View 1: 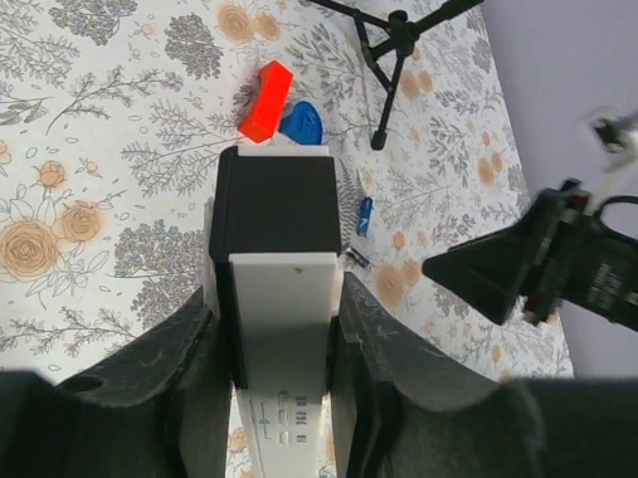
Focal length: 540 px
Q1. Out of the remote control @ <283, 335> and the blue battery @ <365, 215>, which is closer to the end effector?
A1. the remote control

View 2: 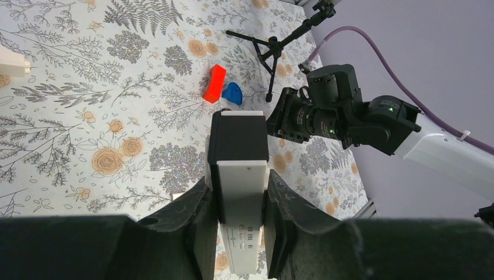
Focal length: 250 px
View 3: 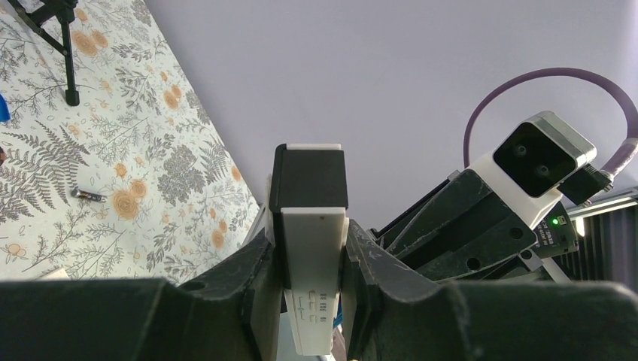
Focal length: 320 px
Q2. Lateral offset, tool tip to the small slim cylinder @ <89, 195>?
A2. left 11.9 inches

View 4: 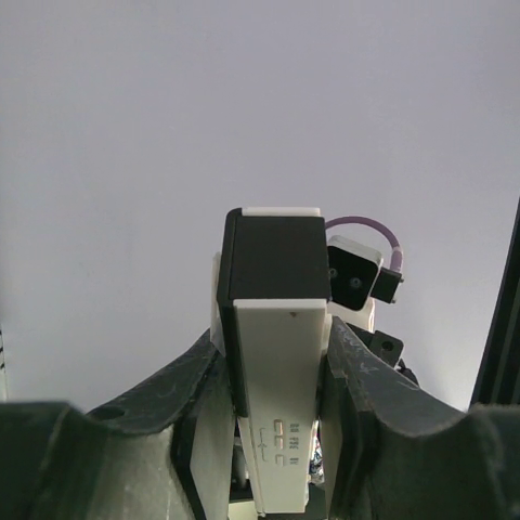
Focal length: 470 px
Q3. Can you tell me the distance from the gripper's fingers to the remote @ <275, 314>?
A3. 2.2 inches

